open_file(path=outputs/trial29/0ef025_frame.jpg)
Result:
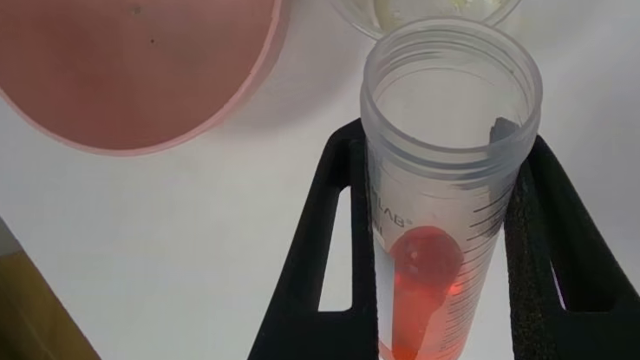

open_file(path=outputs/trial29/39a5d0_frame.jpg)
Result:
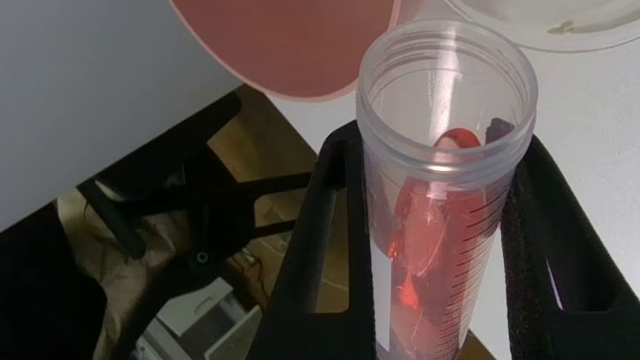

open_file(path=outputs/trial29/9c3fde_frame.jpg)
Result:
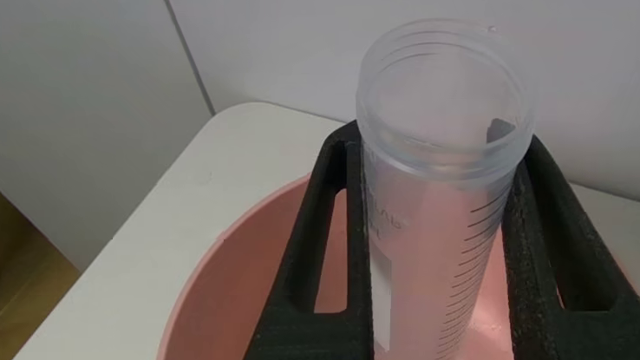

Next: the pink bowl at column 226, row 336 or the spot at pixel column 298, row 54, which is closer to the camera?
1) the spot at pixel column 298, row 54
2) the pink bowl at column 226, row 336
2

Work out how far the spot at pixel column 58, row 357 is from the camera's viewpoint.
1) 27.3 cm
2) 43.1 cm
1

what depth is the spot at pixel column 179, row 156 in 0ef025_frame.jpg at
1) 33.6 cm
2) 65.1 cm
1

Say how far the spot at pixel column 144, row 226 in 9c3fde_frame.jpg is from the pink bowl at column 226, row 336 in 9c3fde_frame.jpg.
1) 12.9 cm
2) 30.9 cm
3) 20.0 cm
1

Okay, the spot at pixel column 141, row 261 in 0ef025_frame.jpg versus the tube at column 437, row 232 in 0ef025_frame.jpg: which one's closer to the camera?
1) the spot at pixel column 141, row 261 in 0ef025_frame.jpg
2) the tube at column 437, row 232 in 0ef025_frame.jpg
2

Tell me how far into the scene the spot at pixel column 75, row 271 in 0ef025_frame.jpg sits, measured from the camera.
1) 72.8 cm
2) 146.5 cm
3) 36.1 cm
3

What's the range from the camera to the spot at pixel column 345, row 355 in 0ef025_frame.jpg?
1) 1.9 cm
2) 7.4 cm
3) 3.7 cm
2

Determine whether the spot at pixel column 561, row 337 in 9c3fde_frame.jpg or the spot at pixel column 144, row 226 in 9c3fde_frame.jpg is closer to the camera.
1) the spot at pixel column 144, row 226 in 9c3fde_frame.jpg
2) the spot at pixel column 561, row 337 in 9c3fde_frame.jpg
2

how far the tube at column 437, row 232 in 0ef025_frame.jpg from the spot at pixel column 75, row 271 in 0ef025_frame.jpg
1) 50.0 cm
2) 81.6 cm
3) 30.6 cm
3

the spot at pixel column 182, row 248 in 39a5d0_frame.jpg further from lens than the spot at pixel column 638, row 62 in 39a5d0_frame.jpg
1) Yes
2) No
1

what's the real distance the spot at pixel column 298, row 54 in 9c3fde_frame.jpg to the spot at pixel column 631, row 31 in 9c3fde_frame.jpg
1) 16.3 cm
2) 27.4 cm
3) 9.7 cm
1

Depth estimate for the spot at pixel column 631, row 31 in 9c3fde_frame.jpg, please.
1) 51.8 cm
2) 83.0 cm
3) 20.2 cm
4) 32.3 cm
3

